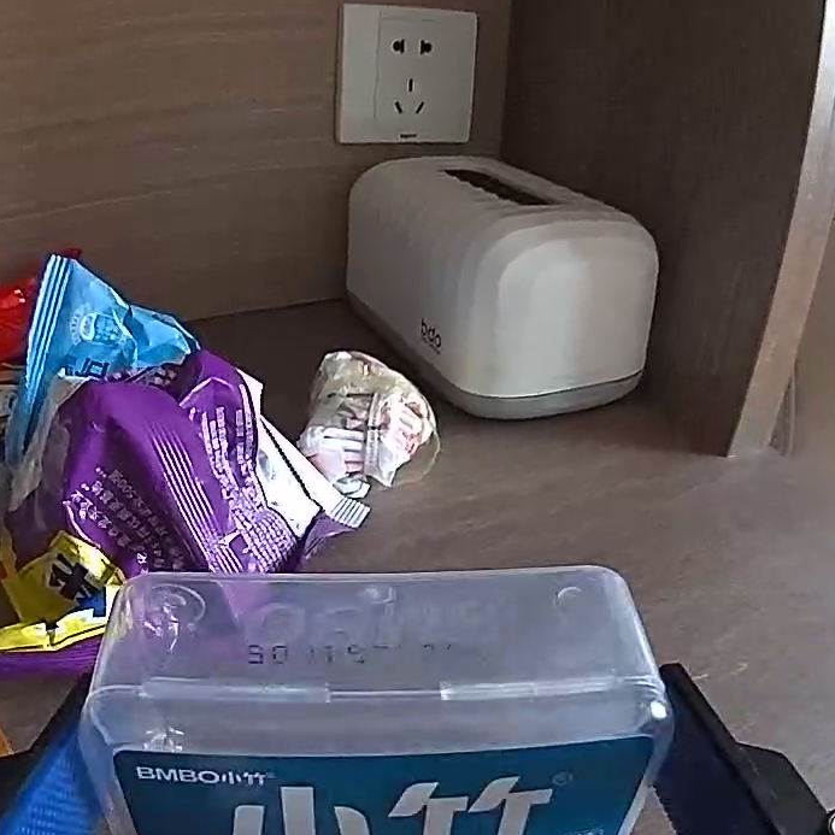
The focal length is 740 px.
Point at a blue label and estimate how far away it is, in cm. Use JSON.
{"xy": [383, 821], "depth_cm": 9.5}
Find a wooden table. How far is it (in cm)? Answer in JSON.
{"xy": [746, 569], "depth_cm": 25.9}
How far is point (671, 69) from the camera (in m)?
0.29
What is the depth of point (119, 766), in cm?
8.9
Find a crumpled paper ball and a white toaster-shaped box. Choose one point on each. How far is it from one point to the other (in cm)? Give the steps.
Crumpled paper ball: at (372, 424), depth ≈ 27.4 cm
White toaster-shaped box: at (505, 292), depth ≈ 29.4 cm
Difference across the image ≈ 7.9 cm
Depth difference = 29.4 − 27.4 = 2.0 cm
Total distance = √(difference across the image² + depth difference²) = √(7.9² + 2.0²) = 8.1 cm
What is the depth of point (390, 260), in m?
0.36
